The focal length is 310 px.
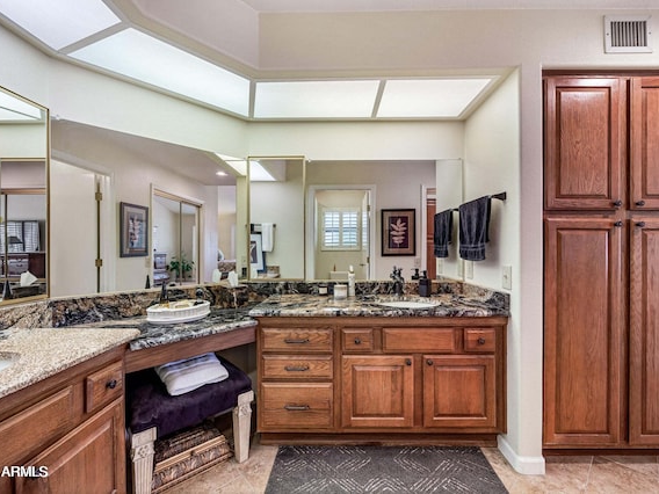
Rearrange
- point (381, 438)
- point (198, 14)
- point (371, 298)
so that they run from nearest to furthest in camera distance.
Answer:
1. point (198, 14)
2. point (381, 438)
3. point (371, 298)

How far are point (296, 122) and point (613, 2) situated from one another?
83.4 inches

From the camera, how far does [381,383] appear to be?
1964 mm

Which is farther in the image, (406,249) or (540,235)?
(406,249)

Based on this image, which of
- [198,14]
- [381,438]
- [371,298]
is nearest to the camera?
[198,14]

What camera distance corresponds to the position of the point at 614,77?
179cm

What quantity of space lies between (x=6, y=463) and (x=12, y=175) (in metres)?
1.43

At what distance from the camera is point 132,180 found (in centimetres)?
211

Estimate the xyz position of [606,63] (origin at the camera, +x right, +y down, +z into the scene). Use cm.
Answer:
(162, -108, 178)

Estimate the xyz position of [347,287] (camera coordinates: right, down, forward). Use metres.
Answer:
(0.15, 0.32, 2.49)

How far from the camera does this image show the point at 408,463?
187cm

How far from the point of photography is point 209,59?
1.85 metres

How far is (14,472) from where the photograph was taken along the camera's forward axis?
3.18 ft

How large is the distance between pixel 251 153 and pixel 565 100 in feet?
7.17

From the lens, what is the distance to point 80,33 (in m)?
1.65

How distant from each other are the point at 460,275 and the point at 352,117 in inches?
61.1

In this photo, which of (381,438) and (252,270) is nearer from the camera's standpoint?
(381,438)

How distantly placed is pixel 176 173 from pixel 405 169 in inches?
70.6

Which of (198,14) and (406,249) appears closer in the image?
(198,14)

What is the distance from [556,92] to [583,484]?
7.38ft

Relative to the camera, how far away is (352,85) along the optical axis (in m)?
2.06

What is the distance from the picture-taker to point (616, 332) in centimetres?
177

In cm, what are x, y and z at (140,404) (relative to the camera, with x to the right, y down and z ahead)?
(-96, 80, 160)
